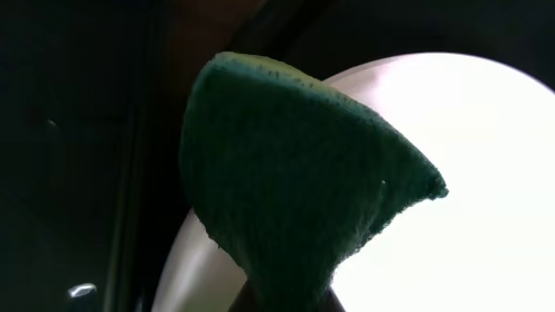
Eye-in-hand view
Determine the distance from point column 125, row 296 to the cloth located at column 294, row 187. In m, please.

0.072

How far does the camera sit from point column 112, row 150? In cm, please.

11.1

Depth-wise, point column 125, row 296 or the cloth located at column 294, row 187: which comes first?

cloth located at column 294, row 187

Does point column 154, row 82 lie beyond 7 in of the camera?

Nope.

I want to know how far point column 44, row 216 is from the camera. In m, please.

0.108

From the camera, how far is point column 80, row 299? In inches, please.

4.4

